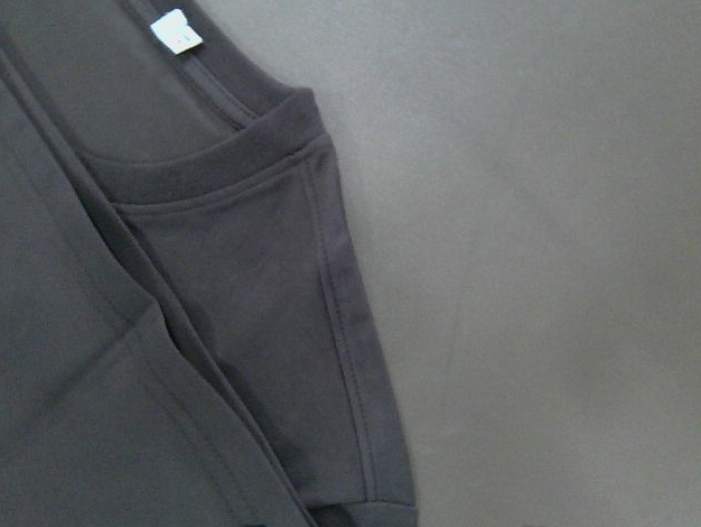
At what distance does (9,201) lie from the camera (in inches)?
8.34

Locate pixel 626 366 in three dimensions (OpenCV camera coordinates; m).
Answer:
(0.094, 0.035, 0.177)

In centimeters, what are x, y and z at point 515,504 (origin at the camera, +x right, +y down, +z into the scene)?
(5.7, 8.3, 17.9)

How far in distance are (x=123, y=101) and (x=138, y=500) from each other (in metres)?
0.157

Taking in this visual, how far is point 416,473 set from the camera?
185 mm

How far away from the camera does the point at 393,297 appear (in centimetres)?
18.9

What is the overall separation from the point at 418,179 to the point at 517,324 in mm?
63

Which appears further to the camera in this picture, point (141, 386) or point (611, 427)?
point (141, 386)

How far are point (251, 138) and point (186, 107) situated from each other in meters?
0.031

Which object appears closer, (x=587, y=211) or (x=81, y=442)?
(x=587, y=211)

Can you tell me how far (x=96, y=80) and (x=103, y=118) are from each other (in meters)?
0.016

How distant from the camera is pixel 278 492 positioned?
187mm

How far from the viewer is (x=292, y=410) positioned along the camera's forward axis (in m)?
0.191

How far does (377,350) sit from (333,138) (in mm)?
81

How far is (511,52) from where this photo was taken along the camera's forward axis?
0.619 ft

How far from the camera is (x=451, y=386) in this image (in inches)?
7.27

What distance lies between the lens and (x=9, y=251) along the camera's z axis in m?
0.211

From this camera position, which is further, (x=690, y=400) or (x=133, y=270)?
(x=133, y=270)

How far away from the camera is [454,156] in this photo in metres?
0.189

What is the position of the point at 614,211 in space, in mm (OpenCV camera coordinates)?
(92, -18, 181)
